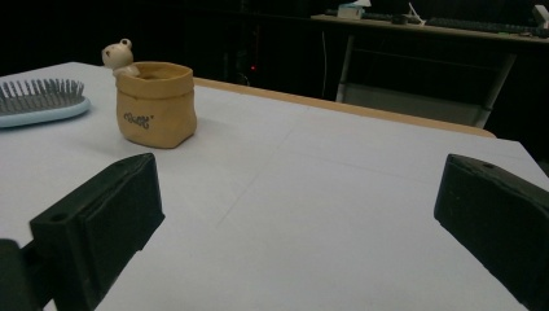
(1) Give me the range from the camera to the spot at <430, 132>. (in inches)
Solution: 15.1
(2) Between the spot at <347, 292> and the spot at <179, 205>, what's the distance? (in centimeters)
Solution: 14.3
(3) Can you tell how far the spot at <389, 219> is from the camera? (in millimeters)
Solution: 230
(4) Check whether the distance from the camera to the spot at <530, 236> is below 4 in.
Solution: yes
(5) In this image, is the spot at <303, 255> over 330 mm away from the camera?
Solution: no
